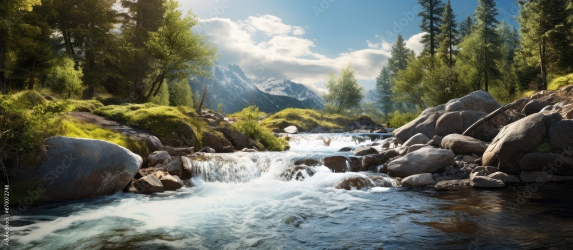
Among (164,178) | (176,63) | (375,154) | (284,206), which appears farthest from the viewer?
(176,63)

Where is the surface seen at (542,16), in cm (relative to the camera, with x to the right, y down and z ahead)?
(2541, -1081, 2900)

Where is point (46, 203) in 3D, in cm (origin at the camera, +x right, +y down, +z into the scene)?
(-583, 192, 709)

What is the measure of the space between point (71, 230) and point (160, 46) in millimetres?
17970

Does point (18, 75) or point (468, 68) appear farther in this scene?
point (468, 68)

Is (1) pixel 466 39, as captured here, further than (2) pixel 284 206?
Yes

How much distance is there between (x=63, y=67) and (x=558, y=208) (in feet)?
75.2

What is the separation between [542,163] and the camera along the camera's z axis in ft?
31.2

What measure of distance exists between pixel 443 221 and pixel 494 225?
0.86m

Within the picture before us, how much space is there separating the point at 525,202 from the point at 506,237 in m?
3.15

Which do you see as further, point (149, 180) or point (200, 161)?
point (200, 161)

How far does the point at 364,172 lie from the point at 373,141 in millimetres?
11541

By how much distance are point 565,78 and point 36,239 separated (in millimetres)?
34618

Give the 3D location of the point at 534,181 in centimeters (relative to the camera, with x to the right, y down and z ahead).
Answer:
(793, 179, 932)

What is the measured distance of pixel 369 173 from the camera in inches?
458

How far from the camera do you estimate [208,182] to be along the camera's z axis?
1072 cm

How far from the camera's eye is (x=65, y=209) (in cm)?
673

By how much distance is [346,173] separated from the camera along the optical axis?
1102cm

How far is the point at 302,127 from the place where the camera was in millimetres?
37062

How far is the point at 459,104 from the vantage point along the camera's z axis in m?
17.3

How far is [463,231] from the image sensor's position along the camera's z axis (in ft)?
17.1

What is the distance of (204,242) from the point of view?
16.6 feet

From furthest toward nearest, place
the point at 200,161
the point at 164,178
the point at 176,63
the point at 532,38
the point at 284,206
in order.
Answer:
1. the point at 532,38
2. the point at 176,63
3. the point at 200,161
4. the point at 164,178
5. the point at 284,206
